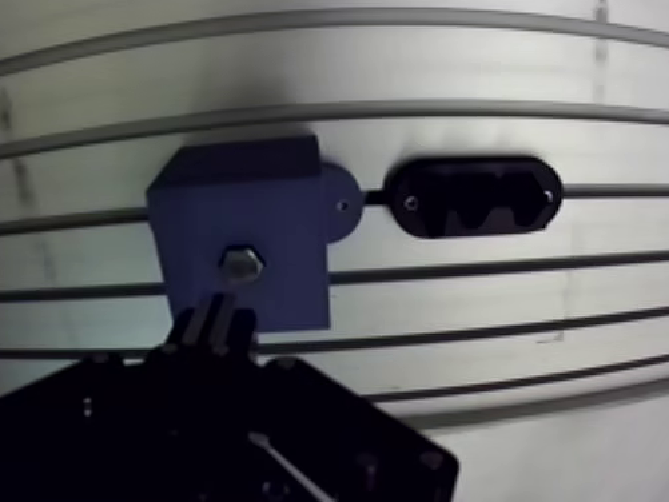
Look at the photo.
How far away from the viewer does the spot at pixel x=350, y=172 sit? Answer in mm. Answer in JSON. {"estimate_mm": 273}
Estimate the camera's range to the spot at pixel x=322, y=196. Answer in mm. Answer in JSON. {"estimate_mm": 209}
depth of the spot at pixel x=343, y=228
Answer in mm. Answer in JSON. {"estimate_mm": 282}
